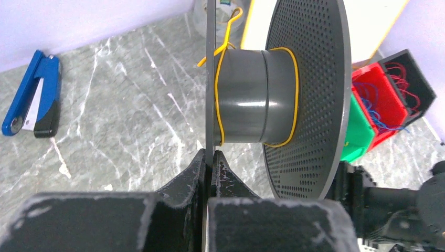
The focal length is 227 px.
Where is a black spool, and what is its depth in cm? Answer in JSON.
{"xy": [310, 94], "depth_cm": 14.3}
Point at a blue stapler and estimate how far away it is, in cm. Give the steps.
Pixel: (32, 94)
Endpoints: (28, 130), (59, 59)
Size in pixels = √((59 - 28)² + (130 - 59)²) = 77 px
True size ≈ 13.3 cm
Distance = focal length × true size / size in pixels = 227 × 13.3 / 77 = 39.2 cm
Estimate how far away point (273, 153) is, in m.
0.200
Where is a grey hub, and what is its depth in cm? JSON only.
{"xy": [246, 94], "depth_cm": 15.9}
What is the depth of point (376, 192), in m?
0.261
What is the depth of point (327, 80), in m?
0.125
